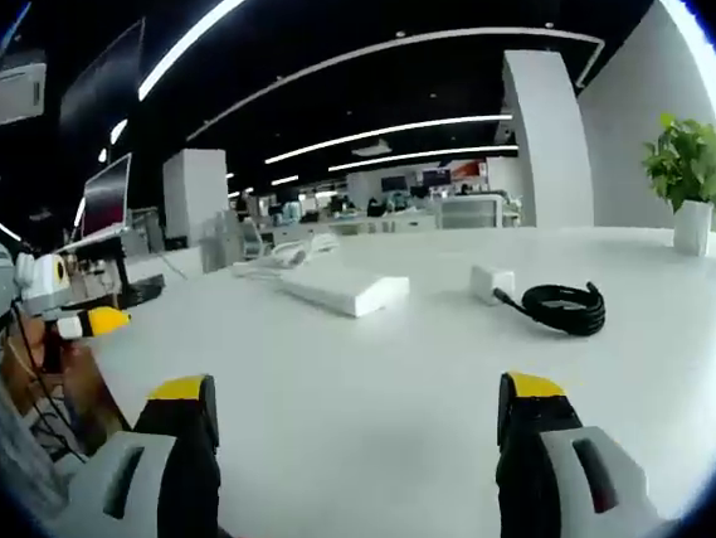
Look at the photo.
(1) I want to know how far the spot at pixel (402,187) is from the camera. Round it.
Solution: 512 centimeters
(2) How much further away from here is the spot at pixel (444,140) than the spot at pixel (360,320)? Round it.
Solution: 458 centimeters
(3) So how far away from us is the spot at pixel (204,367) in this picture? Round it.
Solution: 20 centimeters
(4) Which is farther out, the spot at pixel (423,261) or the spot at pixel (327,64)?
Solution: the spot at pixel (327,64)
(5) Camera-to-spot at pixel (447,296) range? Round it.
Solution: 32 centimeters
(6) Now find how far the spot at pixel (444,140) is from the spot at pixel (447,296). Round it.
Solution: 555 centimeters
